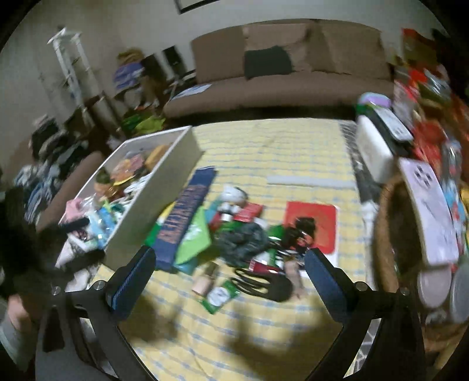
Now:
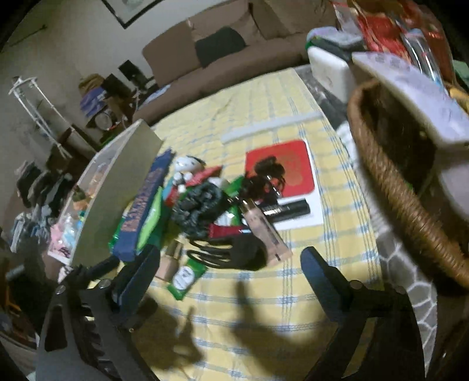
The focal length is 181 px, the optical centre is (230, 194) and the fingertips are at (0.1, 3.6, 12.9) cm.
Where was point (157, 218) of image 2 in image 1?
[206, 242]
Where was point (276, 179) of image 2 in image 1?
[309, 236]
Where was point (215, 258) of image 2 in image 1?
[248, 286]
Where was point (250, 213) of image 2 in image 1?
[290, 263]
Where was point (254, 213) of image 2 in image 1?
[293, 264]
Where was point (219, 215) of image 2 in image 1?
[259, 253]
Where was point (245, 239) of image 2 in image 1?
[283, 281]
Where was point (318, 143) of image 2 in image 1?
[346, 213]
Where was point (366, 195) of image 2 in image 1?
[368, 267]
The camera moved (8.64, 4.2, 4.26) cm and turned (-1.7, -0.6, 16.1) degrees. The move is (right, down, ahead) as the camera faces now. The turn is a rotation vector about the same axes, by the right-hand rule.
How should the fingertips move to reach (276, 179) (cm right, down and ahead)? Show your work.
Match in image 1: (309, 236)
Lens distortion: too large to triangulate
Depth: about 22.7 cm
Right of the camera = (x - centre x) * depth / focal length = (276 - 230) * 22.7 / 181 = 5.8 cm
Down from the camera = (y - centre y) * depth / focal length = (179 - 194) * 22.7 / 181 = -1.9 cm
From the fingertips = (right, down, depth) - fingertips = (5.8, -1.9, 22.7) - (0.1, 3.6, 12.9) = (5.7, -5.5, 9.8) cm
Between the fingers? no
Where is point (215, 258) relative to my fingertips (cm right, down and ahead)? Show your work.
Match in image 1: (248, 286)
Lens distortion: too large to triangulate
Depth: about 20.2 cm
Right of the camera: about -1.8 cm
Down from the camera: about 7.5 cm
From the fingertips = (right, down, depth) - fingertips = (-1.8, 7.5, 20.2) - (0.1, 3.6, 12.9) = (-1.9, 3.9, 7.3) cm
Between the fingers? no
